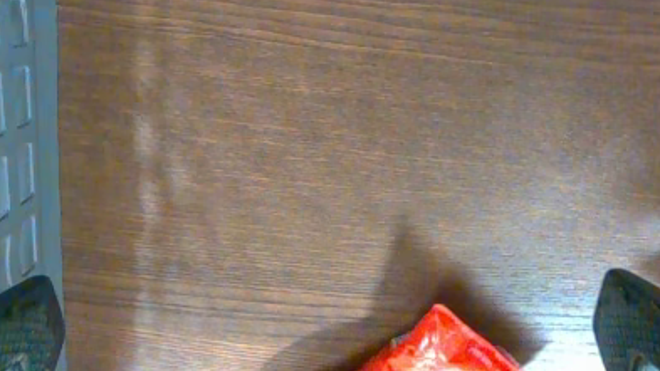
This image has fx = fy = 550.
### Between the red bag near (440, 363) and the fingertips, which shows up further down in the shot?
The red bag near (440, 363)

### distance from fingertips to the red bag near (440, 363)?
About 8.3 inches

